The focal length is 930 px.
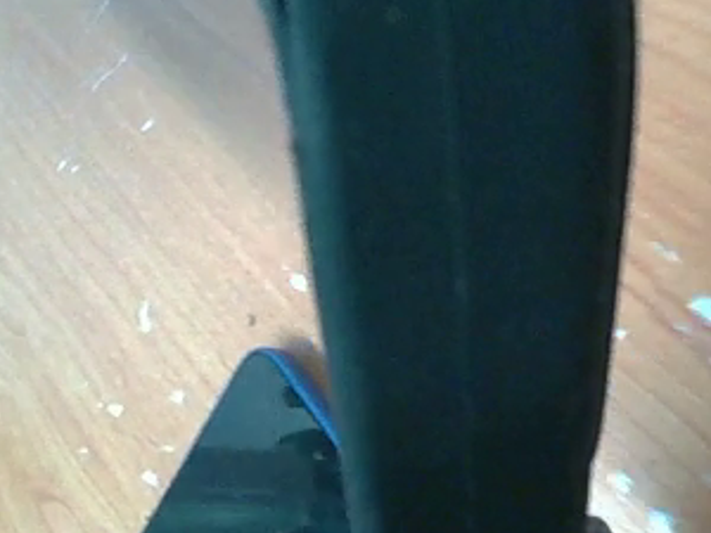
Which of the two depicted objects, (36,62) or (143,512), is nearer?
(143,512)

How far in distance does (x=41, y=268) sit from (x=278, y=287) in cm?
13.5

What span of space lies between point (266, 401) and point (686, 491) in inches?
4.65

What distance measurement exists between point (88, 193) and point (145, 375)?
0.082 meters

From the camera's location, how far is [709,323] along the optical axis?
0.593 ft

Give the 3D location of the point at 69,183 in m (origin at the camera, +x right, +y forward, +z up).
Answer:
(-0.106, 0.368, 0.031)

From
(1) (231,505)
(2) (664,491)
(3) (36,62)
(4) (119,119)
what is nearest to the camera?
(2) (664,491)

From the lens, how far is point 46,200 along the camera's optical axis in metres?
0.379

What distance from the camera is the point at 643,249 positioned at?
0.194 metres

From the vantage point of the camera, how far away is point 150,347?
31.4cm

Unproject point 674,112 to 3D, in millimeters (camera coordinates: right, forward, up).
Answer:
(69, 194, 34)

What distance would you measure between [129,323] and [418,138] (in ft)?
0.990

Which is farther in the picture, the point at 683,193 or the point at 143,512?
the point at 143,512

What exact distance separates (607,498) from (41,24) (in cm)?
32.0

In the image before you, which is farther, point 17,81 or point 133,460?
point 17,81

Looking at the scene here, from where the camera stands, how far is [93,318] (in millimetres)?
341

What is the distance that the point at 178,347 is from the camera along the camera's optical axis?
30.3 cm

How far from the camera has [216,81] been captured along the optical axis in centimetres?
31.4

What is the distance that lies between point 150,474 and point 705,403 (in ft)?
0.605

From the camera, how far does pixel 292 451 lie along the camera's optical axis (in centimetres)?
24.6

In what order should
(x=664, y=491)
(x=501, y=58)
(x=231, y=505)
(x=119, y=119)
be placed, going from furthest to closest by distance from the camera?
(x=119, y=119), (x=231, y=505), (x=664, y=491), (x=501, y=58)

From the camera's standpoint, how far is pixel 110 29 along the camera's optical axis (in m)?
0.367

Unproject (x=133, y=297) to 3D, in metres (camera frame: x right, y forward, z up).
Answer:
(-0.073, 0.326, -0.010)
